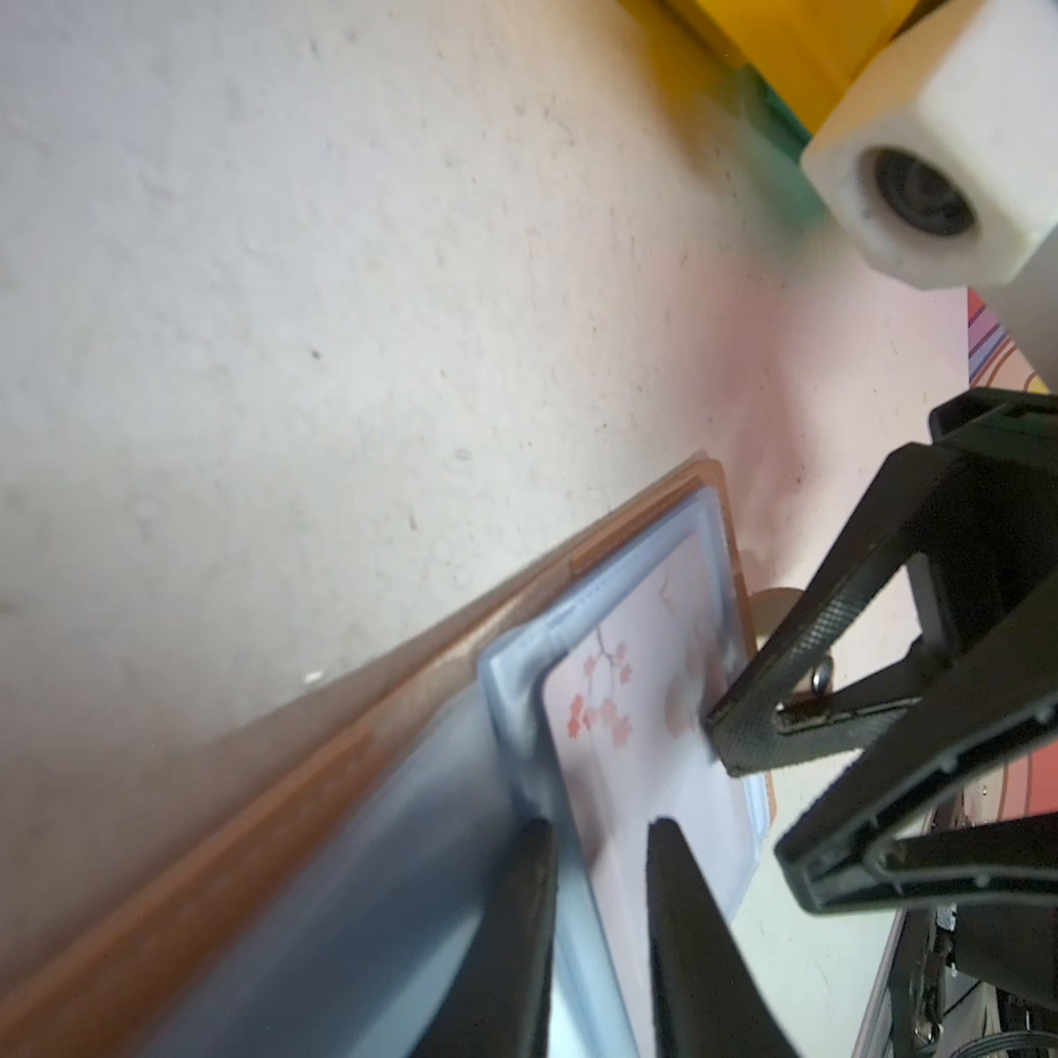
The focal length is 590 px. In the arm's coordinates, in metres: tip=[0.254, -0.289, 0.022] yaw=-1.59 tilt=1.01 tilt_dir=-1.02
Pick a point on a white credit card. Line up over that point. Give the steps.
White credit card: at (628, 733)
Where the gripper would land: (547, 835)
Gap right in the picture ~ 0.021 m
Gap up in the picture ~ 0.011 m
Picture right, in the arm's axes = (cos(yaw), sin(yaw)) = (cos(-1.59), sin(-1.59)) = (-0.019, -1.000)
Picture up, in the arm's axes = (-sin(yaw), cos(yaw)) = (1.000, -0.019)
Move = gap right * picture right + gap up * picture up = 0.021 * (-0.019, -1.000) + 0.011 * (1.000, -0.019) = (0.011, -0.021) m
Goal = tip + move = (0.254, -0.289) + (0.011, -0.021) = (0.265, -0.310) m
Distance to move = sqrt(0.011**2 + (-0.021)**2) = 0.024 m
Lined up already (within 0.02 m)? 0.024 >= 0.02, so no
